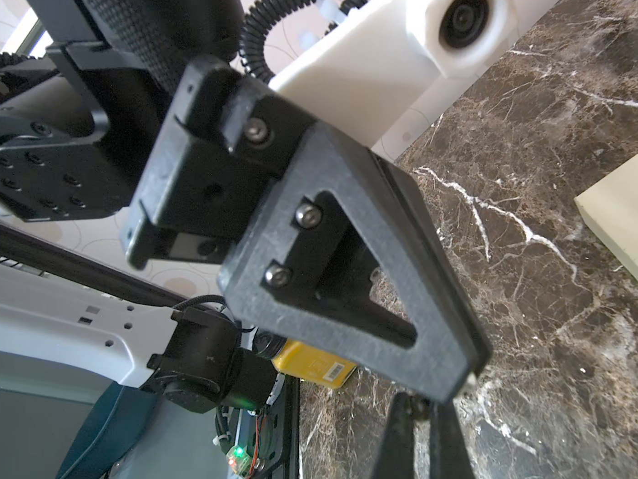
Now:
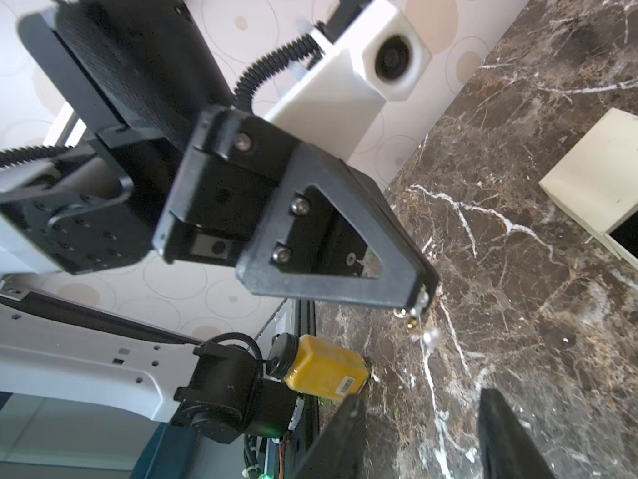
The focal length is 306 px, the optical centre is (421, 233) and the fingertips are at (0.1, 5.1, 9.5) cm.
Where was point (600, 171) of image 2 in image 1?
out of view
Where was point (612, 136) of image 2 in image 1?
out of view
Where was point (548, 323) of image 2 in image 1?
[565, 348]
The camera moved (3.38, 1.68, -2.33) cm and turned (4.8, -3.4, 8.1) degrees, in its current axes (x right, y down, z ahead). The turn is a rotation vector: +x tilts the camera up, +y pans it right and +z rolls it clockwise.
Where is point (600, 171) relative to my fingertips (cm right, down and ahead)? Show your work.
Match in image 1: out of view, so can't triangulate
Depth ~ 22.7 cm
Right of the camera ~ 13.3 cm
Down from the camera ~ -4.2 cm
From the fingertips = (right, down, depth) - fingertips = (13.3, -4.2, 22.7) - (0.1, 5.1, 9.5) = (13.2, -9.3, 13.2) cm
Is that point where the fingertips would close? no
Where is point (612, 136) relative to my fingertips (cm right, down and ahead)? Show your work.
Match in image 1: out of view, so can't triangulate
Depth ~ 23.4 cm
Right of the camera ~ 14.6 cm
Down from the camera ~ -6.9 cm
From the fingertips = (right, down, depth) - fingertips = (14.6, -6.9, 23.4) - (0.1, 5.1, 9.5) = (14.5, -12.0, 13.9) cm
Is that point where the fingertips would close? no
